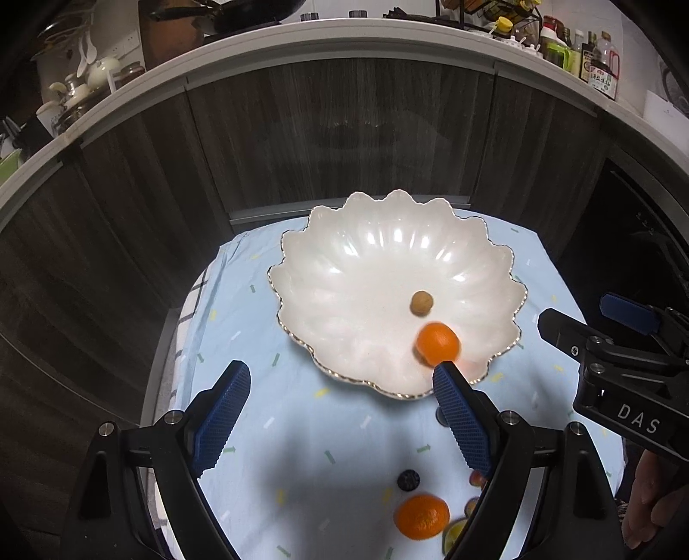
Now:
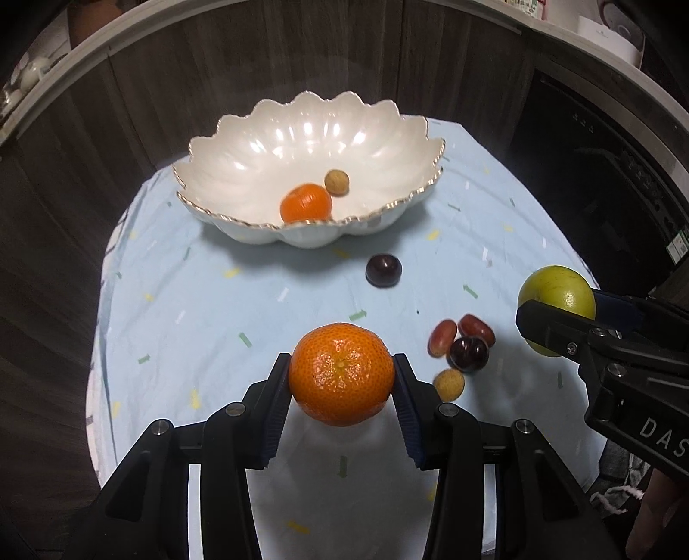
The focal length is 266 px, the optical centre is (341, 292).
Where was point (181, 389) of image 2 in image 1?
[266, 484]
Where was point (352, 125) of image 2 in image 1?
[440, 239]
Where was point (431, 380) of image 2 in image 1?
[465, 502]
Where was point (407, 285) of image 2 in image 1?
hidden
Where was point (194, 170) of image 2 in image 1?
[287, 273]
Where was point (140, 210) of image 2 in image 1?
[220, 284]
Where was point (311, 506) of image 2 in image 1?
out of view
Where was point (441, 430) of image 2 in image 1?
on the gripper
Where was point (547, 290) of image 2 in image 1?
moved
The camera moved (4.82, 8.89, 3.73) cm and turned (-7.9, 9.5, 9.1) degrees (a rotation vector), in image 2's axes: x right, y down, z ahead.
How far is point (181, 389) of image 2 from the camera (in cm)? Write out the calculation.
Match in image 1: (266, 484)
Lens distortion: too large to triangulate
Estimated depth ≈ 16.8 cm
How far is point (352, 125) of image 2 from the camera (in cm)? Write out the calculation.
Match in image 1: (440, 239)
Lens distortion: too large to triangulate
Estimated depth ≈ 31.2 cm
